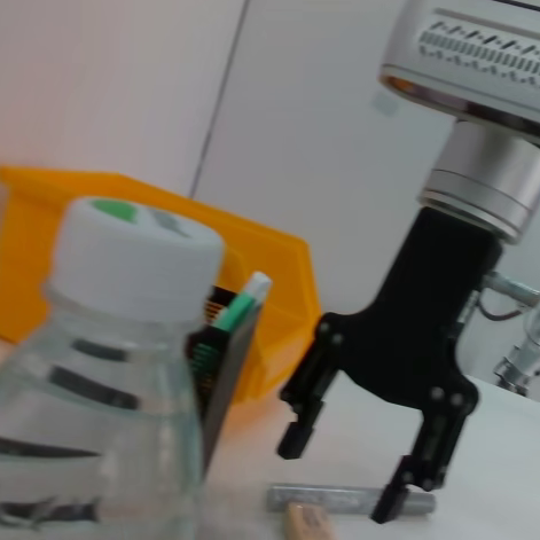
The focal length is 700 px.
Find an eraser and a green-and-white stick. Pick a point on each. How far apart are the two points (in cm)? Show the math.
Eraser: pixel (304, 519), depth ≈ 36.8 cm
Green-and-white stick: pixel (242, 305), depth ≈ 34.7 cm
Gap across the image ≈ 11.7 cm
Depth gap = 36.8 - 34.7 = 2.1 cm
Distance = √(gap across the image² + depth gap²) = √(11.7² + 2.1²) = 11.9 cm
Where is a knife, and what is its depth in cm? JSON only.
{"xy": [341, 498], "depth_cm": 40.5}
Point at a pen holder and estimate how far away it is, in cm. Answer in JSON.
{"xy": [227, 375], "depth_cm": 34.4}
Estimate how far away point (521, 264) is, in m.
2.44
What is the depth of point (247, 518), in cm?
37.4
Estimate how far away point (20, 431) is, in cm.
13.2
